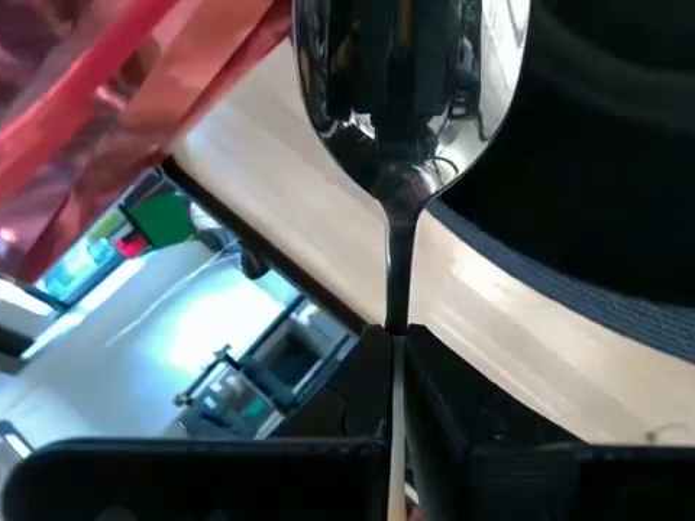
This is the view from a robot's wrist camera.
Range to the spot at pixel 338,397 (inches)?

It's roughly 2.8in from the lens.

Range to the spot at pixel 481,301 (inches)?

It's roughly 12.9in from the lens.

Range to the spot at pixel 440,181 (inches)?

It's roughly 4.0in from the lens.

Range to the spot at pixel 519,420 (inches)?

It's roughly 2.5in from the lens.

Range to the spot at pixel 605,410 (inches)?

It's roughly 12.4in from the lens.

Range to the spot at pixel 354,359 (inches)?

It's roughly 3.3in from the lens.

